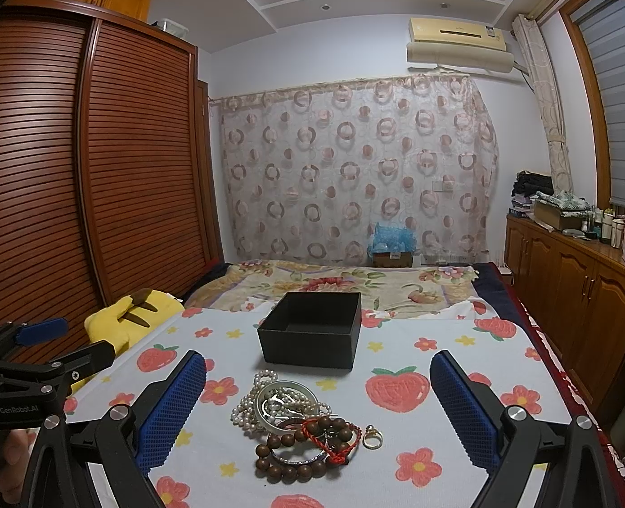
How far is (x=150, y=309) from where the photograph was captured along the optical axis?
73.6cm

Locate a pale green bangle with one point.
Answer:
(285, 386)

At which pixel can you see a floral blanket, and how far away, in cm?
(342, 284), 135.4 cm

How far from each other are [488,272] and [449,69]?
1.66m

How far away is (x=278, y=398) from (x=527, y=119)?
2.57 meters

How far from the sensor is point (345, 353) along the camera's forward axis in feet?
1.10

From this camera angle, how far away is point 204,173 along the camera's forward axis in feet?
4.69

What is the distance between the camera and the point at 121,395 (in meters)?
0.29

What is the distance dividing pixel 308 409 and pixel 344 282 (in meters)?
1.12

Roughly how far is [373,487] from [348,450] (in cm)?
4.5

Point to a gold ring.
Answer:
(372, 437)

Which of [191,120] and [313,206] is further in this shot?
[313,206]

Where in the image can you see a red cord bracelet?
[334, 442]

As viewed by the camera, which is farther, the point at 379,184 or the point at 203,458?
the point at 379,184

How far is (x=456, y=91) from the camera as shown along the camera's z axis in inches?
66.78

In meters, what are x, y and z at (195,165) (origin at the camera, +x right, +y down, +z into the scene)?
(-0.629, -0.487, 1.348)

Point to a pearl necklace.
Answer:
(248, 405)

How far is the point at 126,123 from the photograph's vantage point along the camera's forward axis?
2.827 feet

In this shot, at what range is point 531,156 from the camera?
164.0 centimetres

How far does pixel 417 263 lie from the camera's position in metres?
2.12

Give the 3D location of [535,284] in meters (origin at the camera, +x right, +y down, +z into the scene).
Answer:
(1.474, 0.168, 1.388)

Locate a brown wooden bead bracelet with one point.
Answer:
[288, 462]

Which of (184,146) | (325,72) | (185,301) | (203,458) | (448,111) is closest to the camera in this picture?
(203,458)
